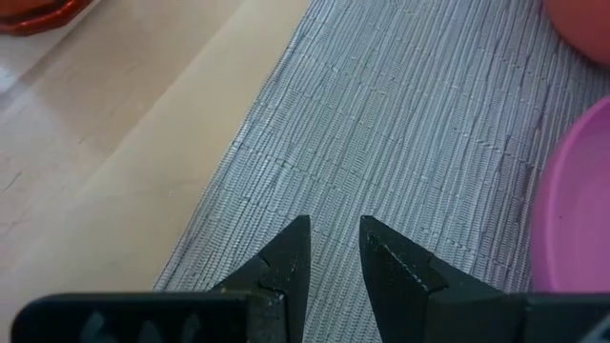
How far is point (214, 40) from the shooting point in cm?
14.5

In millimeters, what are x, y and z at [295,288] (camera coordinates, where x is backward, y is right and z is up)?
(-69, -3, -25)

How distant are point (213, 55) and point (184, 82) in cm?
1.9

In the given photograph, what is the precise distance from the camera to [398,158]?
5.73 inches

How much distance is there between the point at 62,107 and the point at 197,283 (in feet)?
0.300

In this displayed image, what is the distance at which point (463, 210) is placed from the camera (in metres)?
0.144

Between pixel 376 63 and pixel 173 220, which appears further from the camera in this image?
pixel 376 63

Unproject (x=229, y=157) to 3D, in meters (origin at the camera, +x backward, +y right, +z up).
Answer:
(-0.132, -0.034, 0.007)

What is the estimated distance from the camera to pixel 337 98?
14.8 centimetres

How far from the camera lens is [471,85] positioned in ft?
0.537

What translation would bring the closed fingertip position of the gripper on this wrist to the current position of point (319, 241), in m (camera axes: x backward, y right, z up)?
(-0.020, -0.005, -0.009)

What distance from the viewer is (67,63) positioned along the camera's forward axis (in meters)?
0.131

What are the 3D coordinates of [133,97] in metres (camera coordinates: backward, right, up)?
(-0.132, -0.075, 0.033)

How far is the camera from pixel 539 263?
130 millimetres

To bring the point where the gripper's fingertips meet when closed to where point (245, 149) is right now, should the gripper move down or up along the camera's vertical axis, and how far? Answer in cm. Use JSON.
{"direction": "up", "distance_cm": 3.0}

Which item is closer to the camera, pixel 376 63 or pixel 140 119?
pixel 140 119

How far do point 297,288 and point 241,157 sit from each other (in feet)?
0.248

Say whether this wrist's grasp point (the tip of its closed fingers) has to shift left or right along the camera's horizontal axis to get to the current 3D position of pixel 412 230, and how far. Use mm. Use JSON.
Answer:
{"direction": "right", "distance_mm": 36}

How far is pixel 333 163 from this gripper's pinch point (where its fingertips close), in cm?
3.8

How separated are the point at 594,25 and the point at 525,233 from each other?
10.3cm

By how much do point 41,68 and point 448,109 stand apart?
0.613 ft

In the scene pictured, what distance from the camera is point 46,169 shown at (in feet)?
0.389

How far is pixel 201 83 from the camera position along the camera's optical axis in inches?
5.46
